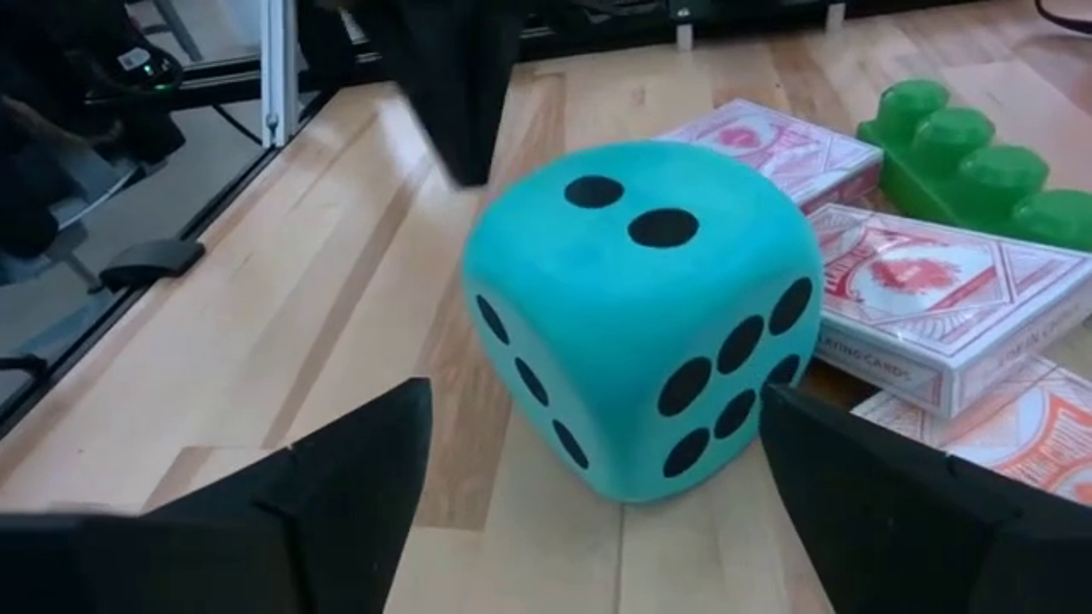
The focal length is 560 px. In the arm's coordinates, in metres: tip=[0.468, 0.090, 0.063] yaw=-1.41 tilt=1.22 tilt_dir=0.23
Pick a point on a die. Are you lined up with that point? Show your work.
Die: at (640, 316)
Where the gripper would land if it went straight down: (634, 570)
Error right in the picture ≈ 0.010 m
Error up in the picture ≈ 0.021 m
Picture right, in the arm's axes = (cos(yaw), sin(yaw)) = (cos(-1.41), sin(-1.41)) = (0.160, -0.987)
Picture up, in the arm's axes = (-sin(yaw), cos(yaw)) = (0.987, 0.160)
Move = error right · picture right + error up · picture up = 0.010 · (0.160, -0.987) + 0.021 · (0.987, 0.160) = (0.022, -0.007) m
Goal = tip + move = (0.468, 0.090) + (0.022, -0.007) = (0.490, 0.083) m
Length of the move = √(0.022² + (-0.007)²) = 0.023 m
Lined up (within 0.02 m)? 0.023 ≥ 0.02, so no
